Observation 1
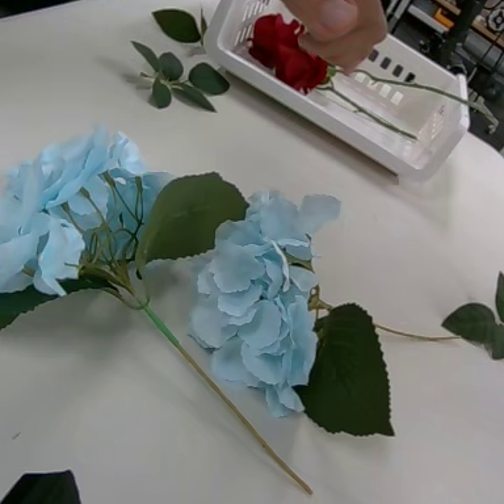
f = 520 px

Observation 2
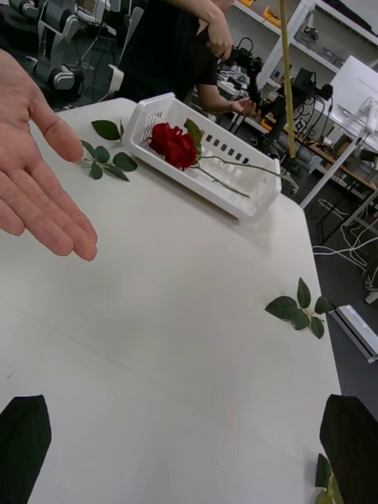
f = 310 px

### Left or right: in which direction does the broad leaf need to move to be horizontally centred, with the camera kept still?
right

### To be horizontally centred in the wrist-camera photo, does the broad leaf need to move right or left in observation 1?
left

